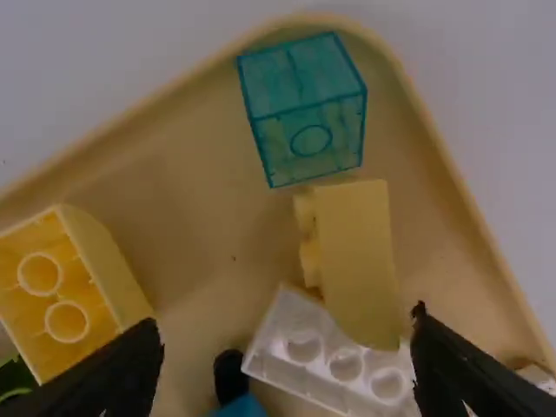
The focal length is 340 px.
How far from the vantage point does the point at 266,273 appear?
12.3 cm

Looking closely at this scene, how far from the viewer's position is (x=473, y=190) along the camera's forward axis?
0.125m

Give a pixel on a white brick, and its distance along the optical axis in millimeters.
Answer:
(304, 348), 114 millimeters

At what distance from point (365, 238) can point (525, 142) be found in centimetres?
8.1

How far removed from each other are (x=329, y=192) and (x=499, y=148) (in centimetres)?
7.7

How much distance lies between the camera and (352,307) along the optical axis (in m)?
0.093

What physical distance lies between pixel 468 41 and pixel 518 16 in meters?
0.019

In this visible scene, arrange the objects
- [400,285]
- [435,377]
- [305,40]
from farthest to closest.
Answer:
[400,285] > [305,40] > [435,377]

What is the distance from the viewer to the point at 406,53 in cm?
11.9

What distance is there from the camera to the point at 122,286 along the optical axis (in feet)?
0.357

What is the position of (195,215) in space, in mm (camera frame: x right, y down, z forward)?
(-32, 1, 120)

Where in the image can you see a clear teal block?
[304, 114]

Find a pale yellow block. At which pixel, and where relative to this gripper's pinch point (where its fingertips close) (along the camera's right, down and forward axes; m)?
[358,252], offset (0.019, -0.024, -0.004)

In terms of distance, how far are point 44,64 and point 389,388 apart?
16.5 centimetres

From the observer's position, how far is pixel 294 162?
108mm

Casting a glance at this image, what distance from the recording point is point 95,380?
2.51 inches

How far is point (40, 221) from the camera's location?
9.9 centimetres

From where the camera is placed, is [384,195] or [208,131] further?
[208,131]

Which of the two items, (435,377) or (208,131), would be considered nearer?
(435,377)

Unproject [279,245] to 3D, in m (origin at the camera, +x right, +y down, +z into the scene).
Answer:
(-0.002, 0.012, 0.122)
